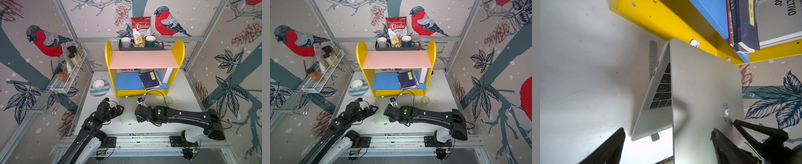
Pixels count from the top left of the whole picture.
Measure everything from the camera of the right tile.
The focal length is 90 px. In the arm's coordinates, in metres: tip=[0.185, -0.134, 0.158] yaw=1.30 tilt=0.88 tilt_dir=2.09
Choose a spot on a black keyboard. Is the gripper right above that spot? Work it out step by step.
Black keyboard: pixel (663, 91)
Going straight down, the gripper lands at: (626, 110)
Gap right in the picture ≈ 0.033 m
Gap up in the picture ≈ 0.040 m
Picture right, in the arm's axes = (cos(yaw), sin(yaw)) = (cos(1.30), sin(1.30)) = (0.267, 0.964)
Picture up, in the arm's axes = (-sin(yaw), cos(yaw)) = (-0.964, 0.267)
Move = gap right × picture right + gap up × picture up = 0.033 × (0.267, 0.964) + 0.040 × (-0.964, 0.267) = (-0.030, 0.042) m
New position = tip + move = (0.185, -0.134) + (-0.030, 0.042) = (0.155, -0.092) m
Length of the move = √((-0.030)² + 0.042²) = 0.052 m
Lined up (within 0.02 m)? 0.052 ≥ 0.02, so no
